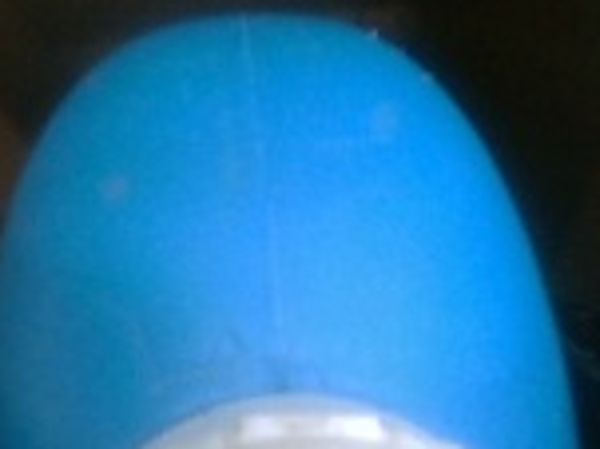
Distance of pixel column 355, row 319 from the lens in millimeters?
68 mm.

Let me know the depth of pixel column 327, row 156. I need it in millimeters.
75 mm.

Depth to pixel column 303, row 268, please. I need it in millimeters.
69 mm.

depth of pixel column 582, row 5
I need it in millimeters.
124 mm.

Calculate the distance from pixel column 331, row 160 to pixel column 303, row 268. I need it in millimeters.
11 mm.

Let me check the distance from pixel column 327, row 156 to pixel column 582, row 5. I need it in millimeters.
65 mm.

How far into the scene is pixel column 427, row 355, counting from the camera in millimeters?
69 mm.

